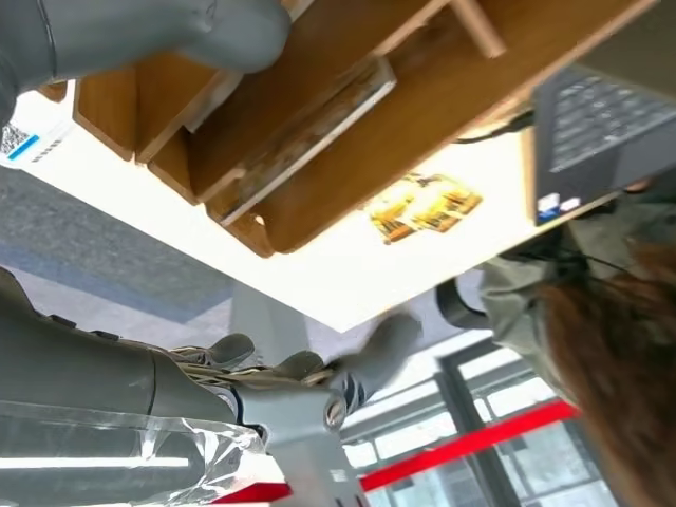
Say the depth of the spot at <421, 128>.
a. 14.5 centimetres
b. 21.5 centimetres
a. 14.5 centimetres

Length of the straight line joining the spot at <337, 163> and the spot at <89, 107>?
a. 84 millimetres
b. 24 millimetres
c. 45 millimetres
a. 84 millimetres

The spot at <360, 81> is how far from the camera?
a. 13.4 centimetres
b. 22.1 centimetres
a. 13.4 centimetres

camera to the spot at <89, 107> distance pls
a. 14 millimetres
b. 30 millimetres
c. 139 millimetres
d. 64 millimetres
c. 139 millimetres

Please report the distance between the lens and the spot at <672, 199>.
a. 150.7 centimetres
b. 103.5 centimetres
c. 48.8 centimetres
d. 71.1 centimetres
d. 71.1 centimetres

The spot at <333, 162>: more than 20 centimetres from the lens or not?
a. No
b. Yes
a. No

